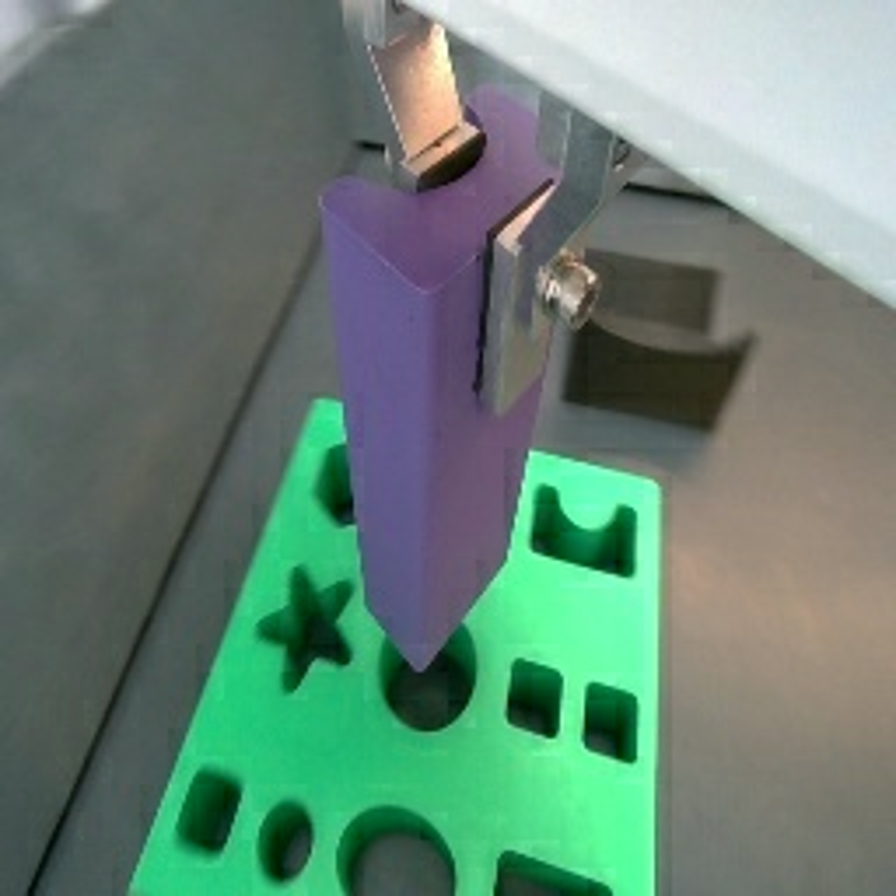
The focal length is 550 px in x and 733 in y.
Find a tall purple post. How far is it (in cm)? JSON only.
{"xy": [435, 477], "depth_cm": 15.5}
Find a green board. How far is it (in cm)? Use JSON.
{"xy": [523, 757], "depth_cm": 26.8}
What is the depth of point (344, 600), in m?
0.321
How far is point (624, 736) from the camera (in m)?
0.292
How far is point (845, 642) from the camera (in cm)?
34.2
